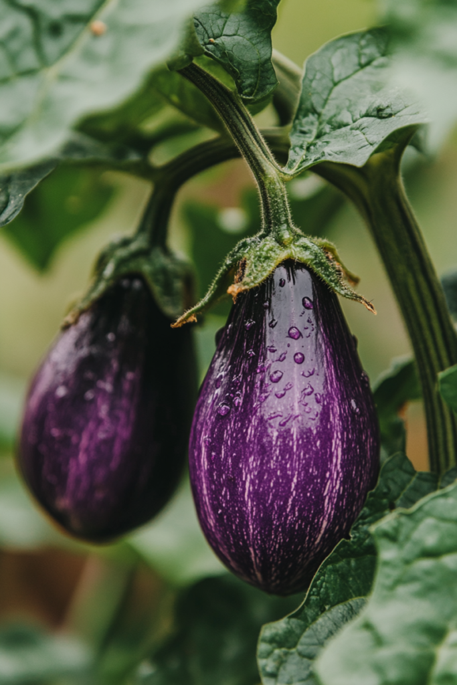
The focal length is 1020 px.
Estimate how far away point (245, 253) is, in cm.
39.5
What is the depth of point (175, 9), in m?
0.329
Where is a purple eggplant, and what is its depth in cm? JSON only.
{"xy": [282, 433], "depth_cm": 37.8}
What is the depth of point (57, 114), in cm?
32.8
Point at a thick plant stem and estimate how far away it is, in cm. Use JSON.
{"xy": [249, 151], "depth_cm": 38.8}
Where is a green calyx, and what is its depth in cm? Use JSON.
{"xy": [265, 263], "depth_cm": 39.0}
